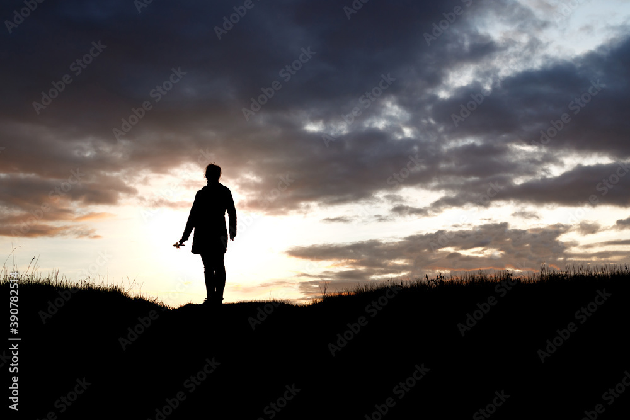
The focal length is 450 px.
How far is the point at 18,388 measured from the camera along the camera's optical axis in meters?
6.82

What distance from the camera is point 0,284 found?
1086 centimetres

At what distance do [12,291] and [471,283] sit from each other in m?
11.2

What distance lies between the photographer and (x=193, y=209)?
11.8 m

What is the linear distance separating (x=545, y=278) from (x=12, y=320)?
1225 centimetres

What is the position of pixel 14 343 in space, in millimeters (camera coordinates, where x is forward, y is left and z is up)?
(7961, 5255, -2338)

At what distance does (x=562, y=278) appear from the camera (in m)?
11.7

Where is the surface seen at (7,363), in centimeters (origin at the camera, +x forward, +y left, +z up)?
(739, 499, -249)

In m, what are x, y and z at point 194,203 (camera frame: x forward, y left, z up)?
(11.85, 3.13, 0.16)

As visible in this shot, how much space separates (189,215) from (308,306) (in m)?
4.08

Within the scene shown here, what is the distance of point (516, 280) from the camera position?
11.8 meters

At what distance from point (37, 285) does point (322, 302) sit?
747 centimetres

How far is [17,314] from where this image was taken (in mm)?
9055

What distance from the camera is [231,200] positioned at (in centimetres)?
1192

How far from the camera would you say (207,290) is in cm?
1151

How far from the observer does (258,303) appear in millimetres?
12375
